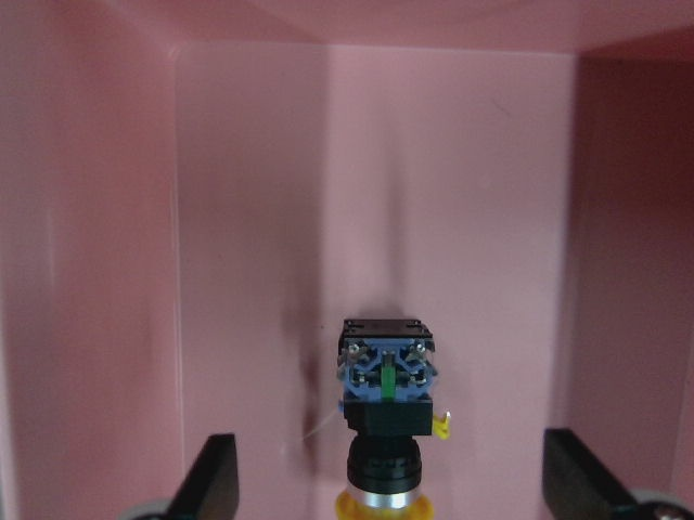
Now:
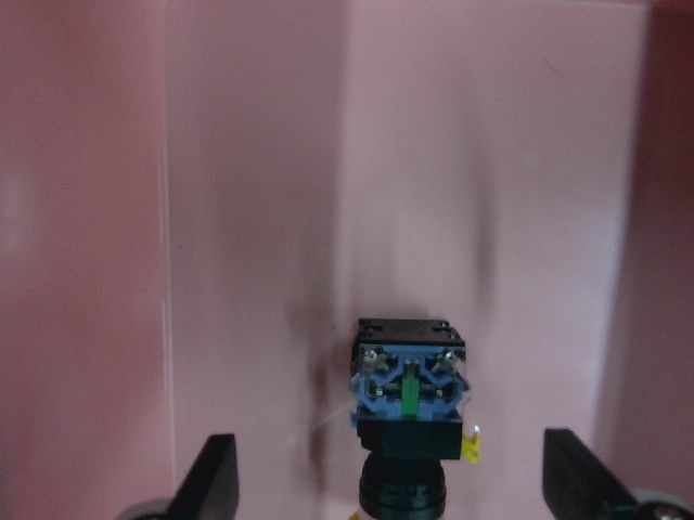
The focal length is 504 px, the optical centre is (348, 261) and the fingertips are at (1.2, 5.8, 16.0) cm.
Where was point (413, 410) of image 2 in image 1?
[391, 394]
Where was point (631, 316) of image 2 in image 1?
[576, 312]
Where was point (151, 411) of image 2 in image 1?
[164, 404]
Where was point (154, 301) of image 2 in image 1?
[166, 308]
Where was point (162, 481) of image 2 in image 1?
[172, 467]
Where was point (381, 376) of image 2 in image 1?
[363, 365]
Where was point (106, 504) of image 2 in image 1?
[120, 493]
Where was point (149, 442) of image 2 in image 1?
[162, 431]
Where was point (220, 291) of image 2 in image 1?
[224, 298]
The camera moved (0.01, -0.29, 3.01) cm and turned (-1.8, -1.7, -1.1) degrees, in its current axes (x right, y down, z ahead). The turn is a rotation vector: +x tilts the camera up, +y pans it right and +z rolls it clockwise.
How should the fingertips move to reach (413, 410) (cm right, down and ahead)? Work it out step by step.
Same point in image 1: (391, 394)
Lens distortion: small
Corrected for the turn = (391, 394) rotated by (1.8, 1.7, 1.1) degrees = (403, 378)
Parallax in y = 378 − 410 = -32 px
Pixels from centre = 378 − 261 = 117 px
Depth = (focal length × move down − pixels from centre × move ahead) ÷ parallax = (504 × (-0.29) − 117 × 3.01) ÷ (-32) = (-146.16 − 352.17) ÷ (-32) = -498.33 ÷ (-32) = 15.6 cm
Right of the camera = (x − centre x) × depth ÷ focal length = (413 − 348) × 15.6 ÷ 504 = 2.0 cm
Down from the camera = (y − centre y) × depth ÷ focal length = (410 − 261) × 15.6 ÷ 504 = 4.6 cm
Offset = (right, down, depth) − fingertips = (2.0, 4.6, 15.6) − (1.2, 5.8, 16.0) = (0.8, -1.2, -0.4) cm
Would closing now pinch that exact spot? maybe
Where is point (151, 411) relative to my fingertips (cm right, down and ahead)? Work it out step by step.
Same point in image 1: (164, 404)
Lens distortion: small
Corrected for the turn = (164, 404) rotated by (1.8, 1.7, 1.1) degrees = (180, 382)
Parallax in x = 180 − 151 = 29 px
Pixels from centre = 180 − 348 = -168 px
Depth = (focal length × move right − pixels from centre × move ahead) ÷ parallax = (504 × 0.01 − (-168) × 3.01) ÷ 29 = (5.04 − (-505.68)) ÷ 29 = 510.72 ÷ 29 = 17.6 cm
Right of the camera = (x − centre x) × depth ÷ focal length = (151 − 348) × 17.6 ÷ 504 = -6.9 cm
Down from the camera = (y − centre y) × depth ÷ focal length = (411 − 261) × 17.6 ÷ 504 = 5.2 cm
Offset = (right, down, depth) − fingertips = (-6.9, 5.2, 17.6) − (1.2, 5.8, 16.0) = (-8.1, -0.6, 1.6) cm
Would closing now pinch that exact spot? no
